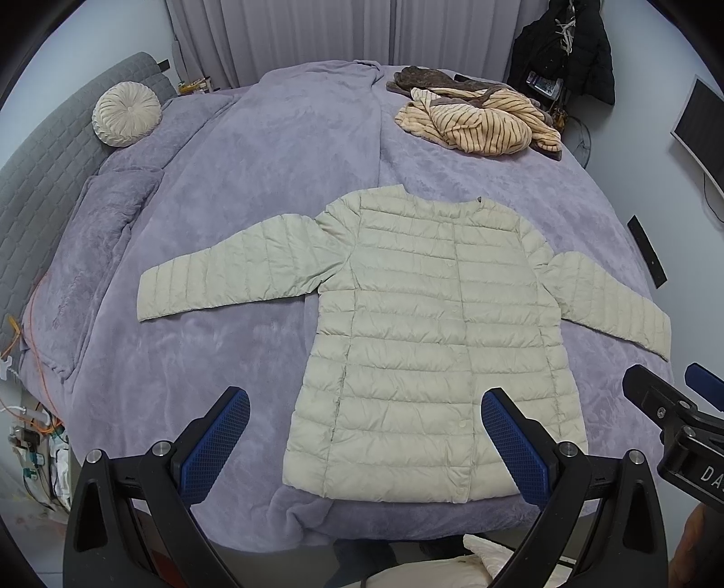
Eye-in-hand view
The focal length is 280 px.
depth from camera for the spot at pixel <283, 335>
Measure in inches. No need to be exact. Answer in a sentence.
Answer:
The photo places the spot at pixel <283, 335> at a depth of 16 in.
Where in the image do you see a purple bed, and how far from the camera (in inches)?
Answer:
<280, 149>, 25 in
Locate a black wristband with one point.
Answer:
The camera can't see the black wristband from here.
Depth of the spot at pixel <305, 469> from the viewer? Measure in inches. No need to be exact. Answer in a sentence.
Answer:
The spot at pixel <305, 469> has a depth from the camera of 11 in.
